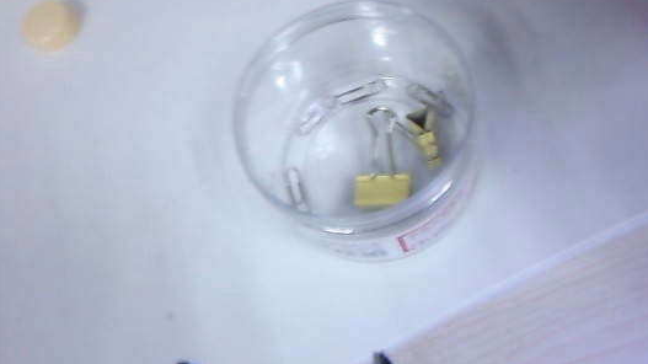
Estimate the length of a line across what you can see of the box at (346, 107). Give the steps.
Real size ≈ 10.5 cm
Endpoints: (265, 46), (463, 195)
Apparent size = √((463 − 265)² + (195 − 46)²) = 248 px
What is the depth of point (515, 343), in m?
0.29
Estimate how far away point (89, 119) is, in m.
0.33
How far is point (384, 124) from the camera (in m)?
0.28
